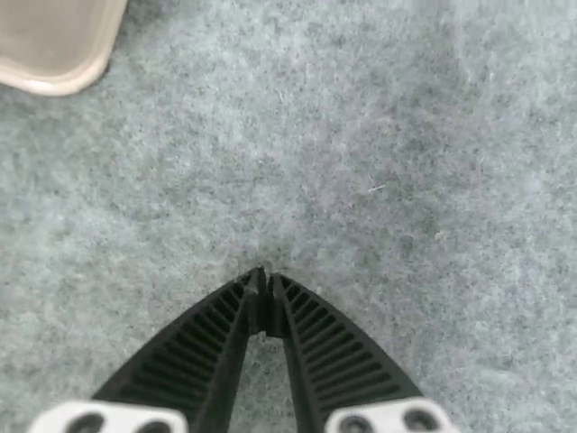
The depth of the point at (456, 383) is 155 millimetres.
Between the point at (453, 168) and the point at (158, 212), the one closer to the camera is the point at (158, 212).
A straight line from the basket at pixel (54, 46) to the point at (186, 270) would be 80 millimetres long.
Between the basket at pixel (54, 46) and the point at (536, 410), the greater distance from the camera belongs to the point at (536, 410).
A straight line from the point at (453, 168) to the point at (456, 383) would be 83 millimetres long.
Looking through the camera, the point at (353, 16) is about 158 millimetres away.
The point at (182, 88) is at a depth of 144 millimetres.
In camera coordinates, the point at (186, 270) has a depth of 139 millimetres.
